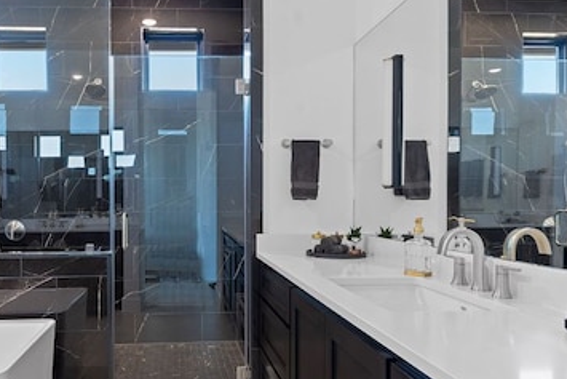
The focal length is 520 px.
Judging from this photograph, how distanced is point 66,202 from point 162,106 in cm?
118

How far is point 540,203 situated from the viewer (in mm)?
1759

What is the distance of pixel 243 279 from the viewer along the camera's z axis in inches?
128

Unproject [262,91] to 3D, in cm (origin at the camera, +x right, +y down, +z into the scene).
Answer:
(-13, -55, 303)

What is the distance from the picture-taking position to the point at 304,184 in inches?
118

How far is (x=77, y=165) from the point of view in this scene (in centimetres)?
307

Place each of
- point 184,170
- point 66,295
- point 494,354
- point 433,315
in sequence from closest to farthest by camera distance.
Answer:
1. point 494,354
2. point 433,315
3. point 66,295
4. point 184,170

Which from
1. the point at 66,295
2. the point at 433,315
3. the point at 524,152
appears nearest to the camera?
the point at 433,315

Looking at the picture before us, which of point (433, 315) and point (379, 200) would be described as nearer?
point (433, 315)

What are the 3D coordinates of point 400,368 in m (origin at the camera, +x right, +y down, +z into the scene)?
(0.25, 0.39, 1.16)

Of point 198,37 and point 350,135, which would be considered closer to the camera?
point 350,135

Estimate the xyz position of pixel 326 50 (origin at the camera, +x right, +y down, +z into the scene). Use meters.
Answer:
(0.23, -0.80, 3.14)

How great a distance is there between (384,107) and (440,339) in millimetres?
1814

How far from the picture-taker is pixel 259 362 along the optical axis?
2.89 meters

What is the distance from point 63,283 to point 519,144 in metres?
2.31

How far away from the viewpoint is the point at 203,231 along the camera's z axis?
3.87 metres

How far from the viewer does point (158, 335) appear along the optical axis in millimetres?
3801

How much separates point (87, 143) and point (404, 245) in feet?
6.38

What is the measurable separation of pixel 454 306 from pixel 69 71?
2.57 metres

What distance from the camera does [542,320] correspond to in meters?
1.46

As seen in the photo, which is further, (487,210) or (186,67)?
(186,67)

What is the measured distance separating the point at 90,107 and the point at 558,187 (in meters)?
2.49

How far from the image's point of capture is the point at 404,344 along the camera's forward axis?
3.66 feet
